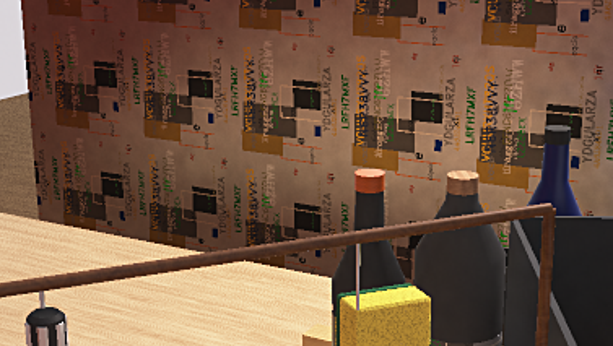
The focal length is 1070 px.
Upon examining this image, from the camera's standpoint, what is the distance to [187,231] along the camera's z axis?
2.055m

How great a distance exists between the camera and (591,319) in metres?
1.222

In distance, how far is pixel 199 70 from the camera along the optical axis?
1950 mm

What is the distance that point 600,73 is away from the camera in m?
1.596

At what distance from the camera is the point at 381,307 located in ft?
2.513

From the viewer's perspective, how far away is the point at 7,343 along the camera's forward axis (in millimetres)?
1400
